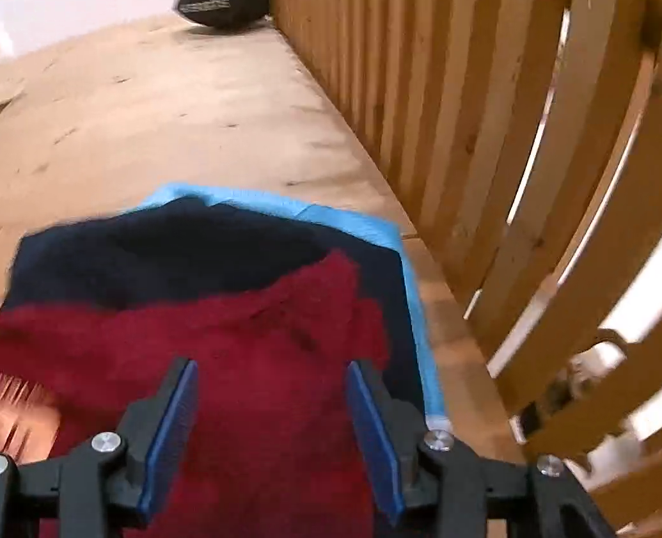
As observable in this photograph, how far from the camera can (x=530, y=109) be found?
196mm

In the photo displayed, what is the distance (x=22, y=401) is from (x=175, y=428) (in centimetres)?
11.2

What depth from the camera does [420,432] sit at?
0.271 feet

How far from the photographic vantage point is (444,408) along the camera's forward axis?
230 millimetres

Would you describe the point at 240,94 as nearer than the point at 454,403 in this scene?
No

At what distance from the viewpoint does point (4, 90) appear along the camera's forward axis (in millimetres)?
679

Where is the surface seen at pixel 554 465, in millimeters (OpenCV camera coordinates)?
(51, 42, 69)

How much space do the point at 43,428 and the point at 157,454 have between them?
0.108 metres

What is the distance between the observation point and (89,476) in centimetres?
5.6

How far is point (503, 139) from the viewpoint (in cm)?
22.4

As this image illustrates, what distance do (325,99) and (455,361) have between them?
0.397 m

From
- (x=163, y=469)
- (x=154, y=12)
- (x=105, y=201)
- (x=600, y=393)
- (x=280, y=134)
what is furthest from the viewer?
(x=154, y=12)

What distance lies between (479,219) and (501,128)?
0.217 feet

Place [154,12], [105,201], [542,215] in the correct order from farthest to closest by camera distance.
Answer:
[154,12] > [105,201] > [542,215]

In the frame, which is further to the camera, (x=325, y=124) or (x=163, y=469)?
(x=325, y=124)

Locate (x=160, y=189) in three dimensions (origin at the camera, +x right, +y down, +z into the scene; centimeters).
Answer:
(-17.0, -8.1, 36.8)

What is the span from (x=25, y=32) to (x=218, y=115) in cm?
128.8

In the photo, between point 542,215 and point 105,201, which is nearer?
point 542,215

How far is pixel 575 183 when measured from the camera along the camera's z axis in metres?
0.177

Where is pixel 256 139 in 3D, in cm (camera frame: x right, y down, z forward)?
(-8.2, -14.8, 43.3)

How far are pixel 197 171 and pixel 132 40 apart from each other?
29.18 inches

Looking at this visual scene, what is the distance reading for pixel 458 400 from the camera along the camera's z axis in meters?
0.237

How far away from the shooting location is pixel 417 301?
0.279m
